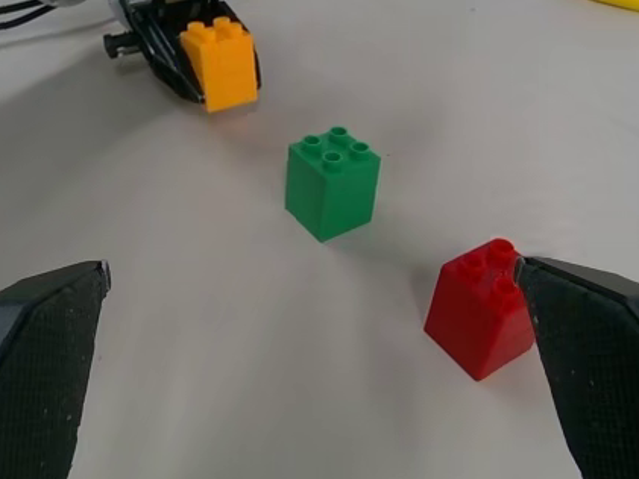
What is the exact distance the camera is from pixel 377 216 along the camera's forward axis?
0.304 meters

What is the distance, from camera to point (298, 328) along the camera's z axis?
24.7 centimetres

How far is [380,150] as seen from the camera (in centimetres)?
34.8

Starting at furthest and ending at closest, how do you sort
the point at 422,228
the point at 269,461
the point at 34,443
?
the point at 422,228, the point at 269,461, the point at 34,443

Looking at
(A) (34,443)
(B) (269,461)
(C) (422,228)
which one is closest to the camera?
(A) (34,443)

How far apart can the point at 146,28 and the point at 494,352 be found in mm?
278

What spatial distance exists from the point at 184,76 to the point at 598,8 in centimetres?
41.2

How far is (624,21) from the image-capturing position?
21.08 inches

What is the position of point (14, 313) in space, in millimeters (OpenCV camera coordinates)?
(-37, 9, 71)

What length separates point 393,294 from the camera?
0.866 ft

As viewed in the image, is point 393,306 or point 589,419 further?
point 393,306

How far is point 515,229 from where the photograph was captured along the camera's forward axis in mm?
309

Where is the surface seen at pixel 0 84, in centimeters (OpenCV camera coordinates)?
(-20.4, -10.0, 37.1)

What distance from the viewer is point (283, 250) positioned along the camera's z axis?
0.916 feet

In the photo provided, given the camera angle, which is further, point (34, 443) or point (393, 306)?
point (393, 306)

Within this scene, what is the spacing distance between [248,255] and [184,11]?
18.5 cm

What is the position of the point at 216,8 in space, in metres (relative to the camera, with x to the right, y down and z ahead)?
(-0.067, -0.150, 0.383)

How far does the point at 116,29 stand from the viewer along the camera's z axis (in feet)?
1.449

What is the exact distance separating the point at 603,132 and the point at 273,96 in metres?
0.209

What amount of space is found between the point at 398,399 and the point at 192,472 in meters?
0.079

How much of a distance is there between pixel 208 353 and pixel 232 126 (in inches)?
6.50

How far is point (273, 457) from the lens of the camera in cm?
20.6
